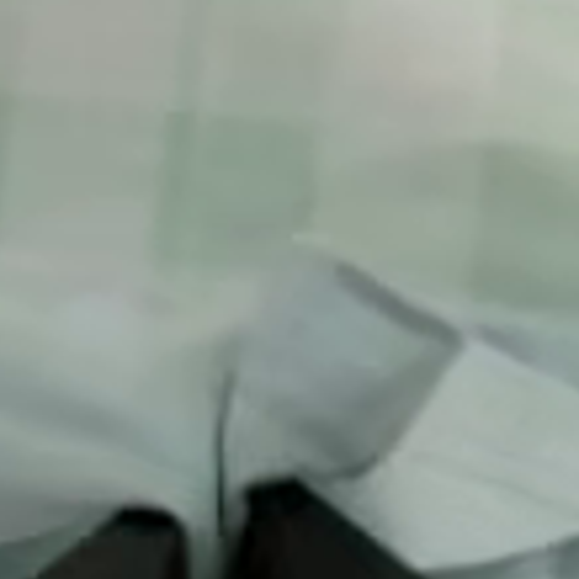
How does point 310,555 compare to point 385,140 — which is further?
point 385,140

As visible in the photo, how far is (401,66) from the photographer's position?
300 mm

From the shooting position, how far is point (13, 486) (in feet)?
0.97

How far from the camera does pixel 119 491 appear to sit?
29.7 cm

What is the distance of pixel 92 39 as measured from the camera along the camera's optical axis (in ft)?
1.00

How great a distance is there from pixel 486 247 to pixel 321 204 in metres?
0.04

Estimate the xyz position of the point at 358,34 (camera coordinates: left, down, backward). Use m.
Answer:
(-0.017, -0.063, -0.301)

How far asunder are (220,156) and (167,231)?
0.02 metres

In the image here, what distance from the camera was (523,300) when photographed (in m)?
0.29

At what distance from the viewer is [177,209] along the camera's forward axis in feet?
0.99

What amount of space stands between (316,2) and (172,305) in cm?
8.3

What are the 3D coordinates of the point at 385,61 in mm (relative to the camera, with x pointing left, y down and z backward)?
(-23, -56, -300)

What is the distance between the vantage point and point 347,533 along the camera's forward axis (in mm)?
166

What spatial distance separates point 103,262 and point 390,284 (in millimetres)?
71

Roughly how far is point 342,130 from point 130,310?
6.9 cm

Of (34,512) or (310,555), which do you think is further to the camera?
(34,512)

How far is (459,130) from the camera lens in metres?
0.30

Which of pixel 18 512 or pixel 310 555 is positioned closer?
pixel 310 555

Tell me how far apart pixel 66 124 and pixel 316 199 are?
0.07m

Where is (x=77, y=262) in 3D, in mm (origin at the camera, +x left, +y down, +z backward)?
(53, -7, -302)

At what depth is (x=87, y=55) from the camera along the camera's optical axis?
30.4 centimetres
